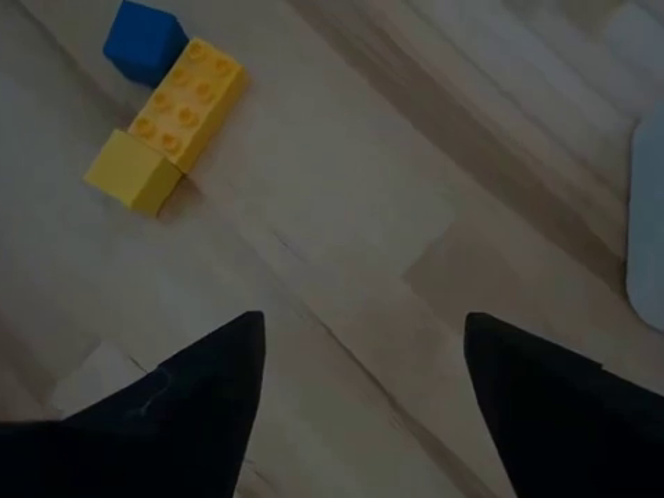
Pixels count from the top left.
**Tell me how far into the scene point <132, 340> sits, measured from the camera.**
23.7 cm

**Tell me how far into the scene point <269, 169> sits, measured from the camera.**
24.7 cm

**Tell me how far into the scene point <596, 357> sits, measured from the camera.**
23.4 cm

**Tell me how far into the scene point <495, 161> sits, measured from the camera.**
24.7 cm

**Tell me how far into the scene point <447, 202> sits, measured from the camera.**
24.4 cm

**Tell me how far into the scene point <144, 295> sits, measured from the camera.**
24.0 cm

